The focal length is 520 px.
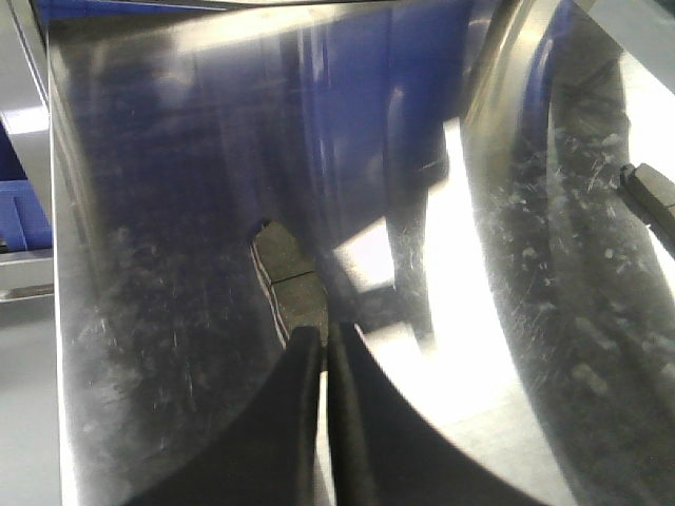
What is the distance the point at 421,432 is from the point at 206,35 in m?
0.511

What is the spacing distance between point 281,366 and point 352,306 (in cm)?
25.8

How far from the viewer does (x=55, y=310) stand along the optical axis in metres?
0.322

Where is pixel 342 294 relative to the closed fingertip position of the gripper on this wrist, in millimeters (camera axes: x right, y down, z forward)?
(12, 13, 235)

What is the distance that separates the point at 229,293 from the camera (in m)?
0.345

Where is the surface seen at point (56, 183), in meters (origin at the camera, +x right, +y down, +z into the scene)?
(-0.195, -0.035, 0.385)

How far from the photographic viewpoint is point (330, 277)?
363 millimetres

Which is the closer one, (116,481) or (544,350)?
(116,481)

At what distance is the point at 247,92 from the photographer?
476mm

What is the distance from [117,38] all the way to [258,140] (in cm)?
18.4

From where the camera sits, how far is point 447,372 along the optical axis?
1.083 feet

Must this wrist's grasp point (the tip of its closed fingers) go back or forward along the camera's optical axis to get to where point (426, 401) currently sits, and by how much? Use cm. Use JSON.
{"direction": "forward", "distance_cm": 19.7}

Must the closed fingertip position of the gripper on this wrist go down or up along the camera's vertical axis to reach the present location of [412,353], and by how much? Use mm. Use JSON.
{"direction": "down", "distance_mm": 48}

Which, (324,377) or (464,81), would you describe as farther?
(464,81)

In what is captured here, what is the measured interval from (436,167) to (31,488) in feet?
3.003

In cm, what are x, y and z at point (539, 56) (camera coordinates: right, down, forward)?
(23.2, -18.9, 57.0)

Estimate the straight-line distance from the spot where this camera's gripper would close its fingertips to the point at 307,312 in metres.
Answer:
0.211

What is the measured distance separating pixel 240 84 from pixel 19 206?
20.69 inches

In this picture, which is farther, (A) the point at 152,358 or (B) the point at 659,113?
(B) the point at 659,113

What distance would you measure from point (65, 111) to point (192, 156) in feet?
0.373

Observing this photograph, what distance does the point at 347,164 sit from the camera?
1.428 feet

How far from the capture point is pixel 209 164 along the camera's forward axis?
0.417 meters

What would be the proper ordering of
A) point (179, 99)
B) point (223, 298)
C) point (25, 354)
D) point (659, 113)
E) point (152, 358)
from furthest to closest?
point (25, 354), point (659, 113), point (179, 99), point (223, 298), point (152, 358)

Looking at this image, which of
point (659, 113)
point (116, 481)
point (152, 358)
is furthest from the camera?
point (659, 113)

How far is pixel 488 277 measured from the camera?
380 mm

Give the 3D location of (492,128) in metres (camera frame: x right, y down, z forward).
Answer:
(0.155, -0.096, 0.488)

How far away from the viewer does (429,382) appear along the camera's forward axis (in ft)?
1.067
